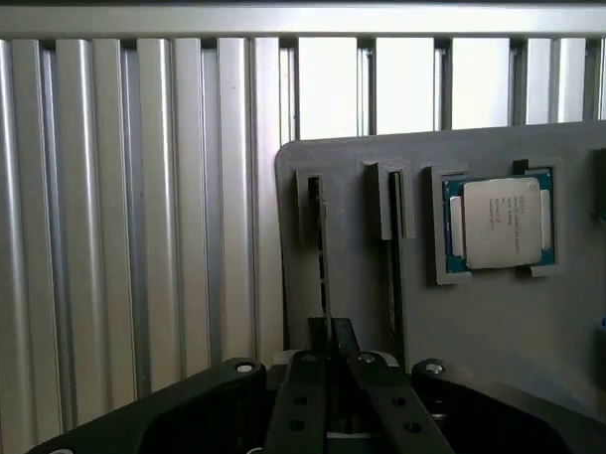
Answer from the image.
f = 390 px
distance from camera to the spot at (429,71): 20.2 cm
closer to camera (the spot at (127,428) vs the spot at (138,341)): the spot at (127,428)
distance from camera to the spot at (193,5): 19.5 cm
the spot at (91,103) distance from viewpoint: 19.6 cm
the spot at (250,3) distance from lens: 19.7 cm
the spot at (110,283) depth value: 20.1 cm
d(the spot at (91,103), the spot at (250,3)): 9.6 cm
